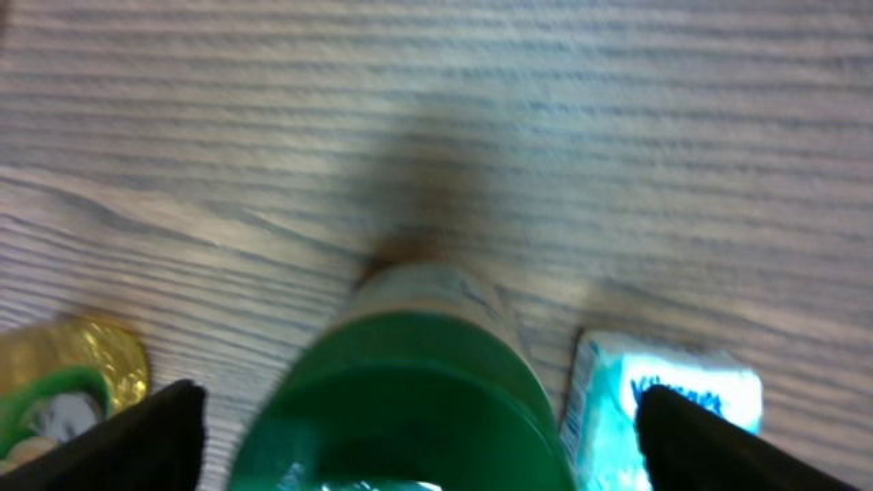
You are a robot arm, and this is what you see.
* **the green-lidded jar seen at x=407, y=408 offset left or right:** 0.4 cm left
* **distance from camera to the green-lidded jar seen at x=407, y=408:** 7.1 cm
